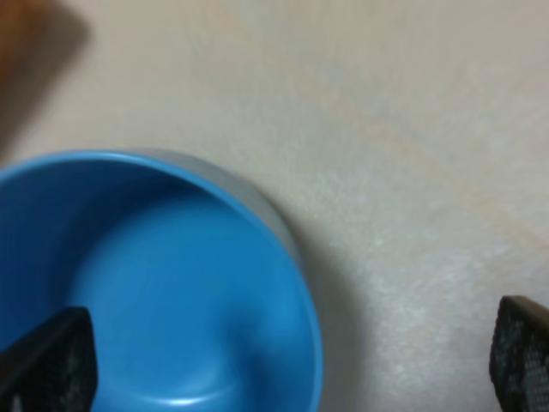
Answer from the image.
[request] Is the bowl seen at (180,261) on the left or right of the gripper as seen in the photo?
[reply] left
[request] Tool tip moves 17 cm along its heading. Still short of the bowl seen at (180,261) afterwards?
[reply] no
